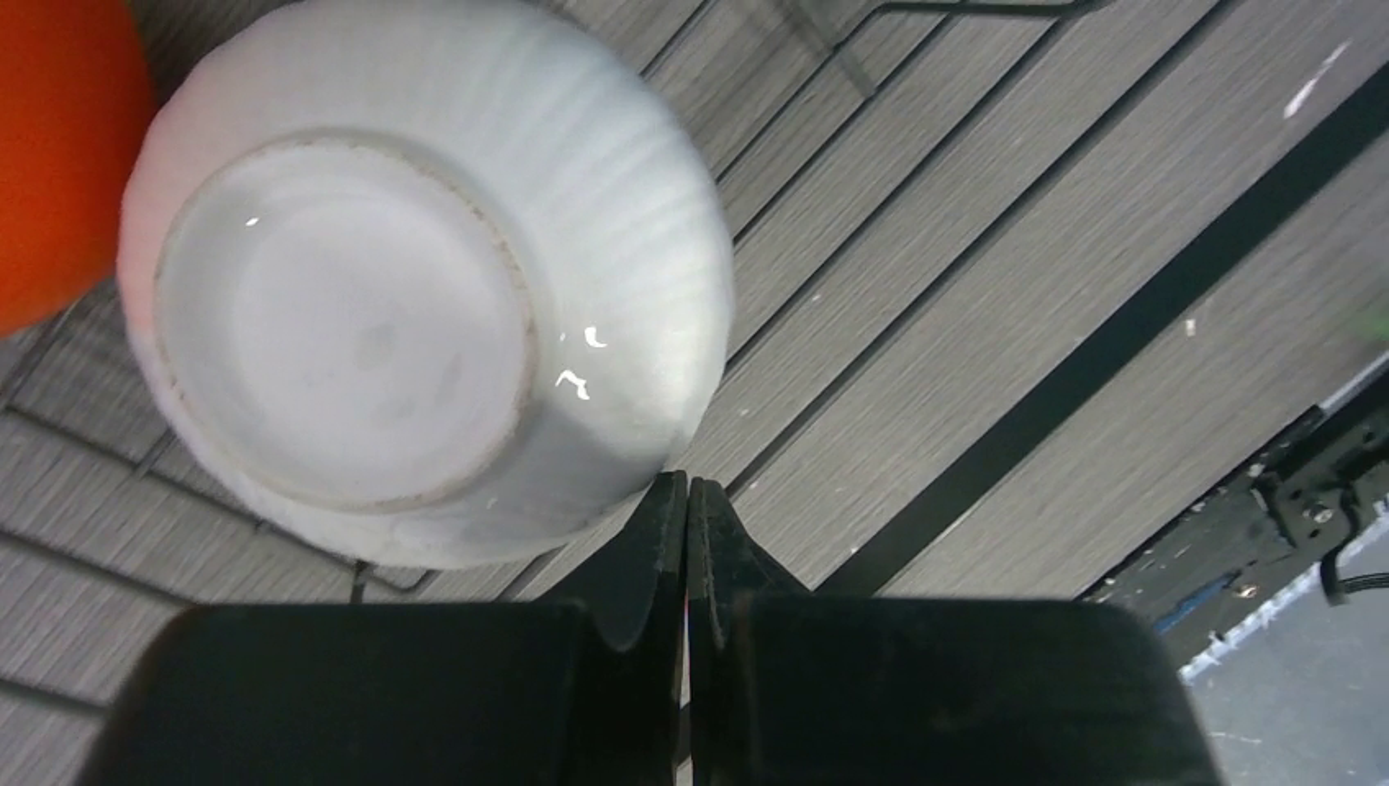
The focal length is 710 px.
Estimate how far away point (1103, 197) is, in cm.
23.7
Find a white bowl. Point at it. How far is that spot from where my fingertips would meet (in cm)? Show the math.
Where the fingertips would meet: at (679, 482), depth ≈ 14.9 cm
White bowl: at (426, 261), depth ≈ 9.9 cm
Ahead = object depth - fingertip depth = 9.9 - 14.9 = -5.0 cm
Right of the fingertips ≈ -3.4 cm
Down from the fingertips ≈ -3.7 cm
Total distance = sqrt(ahead^2 + right^2 + down^2) = sqrt((-5.0)^2 + (-3.4)^2 + (-3.7)^2) = 7.1 cm
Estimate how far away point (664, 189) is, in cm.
11.6
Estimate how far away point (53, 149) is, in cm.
12.2
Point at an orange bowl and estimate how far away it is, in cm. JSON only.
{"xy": [74, 74], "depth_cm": 12.3}
